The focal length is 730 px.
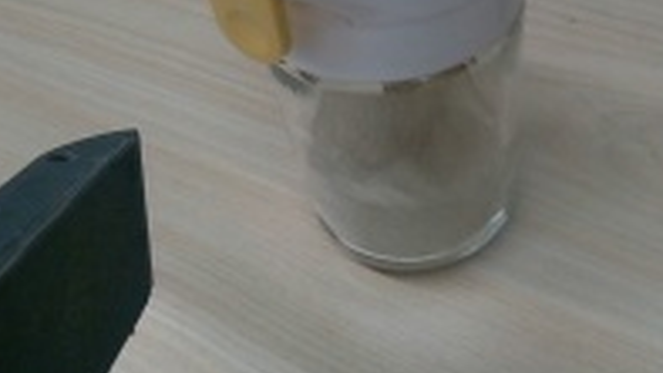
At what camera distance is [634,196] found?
210mm

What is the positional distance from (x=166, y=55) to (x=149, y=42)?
0.012 metres

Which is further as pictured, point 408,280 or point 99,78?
point 99,78

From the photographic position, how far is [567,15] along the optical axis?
0.854ft

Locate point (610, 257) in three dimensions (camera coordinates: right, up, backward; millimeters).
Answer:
(78, -20, -200)

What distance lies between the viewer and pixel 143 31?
0.289m

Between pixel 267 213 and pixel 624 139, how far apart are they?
11.4 centimetres

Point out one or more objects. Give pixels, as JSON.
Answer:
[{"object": "small jar", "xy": [392, 1]}]

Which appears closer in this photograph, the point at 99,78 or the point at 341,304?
the point at 341,304

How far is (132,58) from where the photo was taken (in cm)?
28.0

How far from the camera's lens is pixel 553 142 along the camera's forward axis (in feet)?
0.745

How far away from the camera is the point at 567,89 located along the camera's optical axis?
0.239 metres

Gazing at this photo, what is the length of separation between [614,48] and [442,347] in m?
0.126

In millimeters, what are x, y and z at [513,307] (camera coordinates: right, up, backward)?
(49, -32, -196)

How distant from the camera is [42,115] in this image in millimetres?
268

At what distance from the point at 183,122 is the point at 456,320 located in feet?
0.386

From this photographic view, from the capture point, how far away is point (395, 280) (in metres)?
0.207
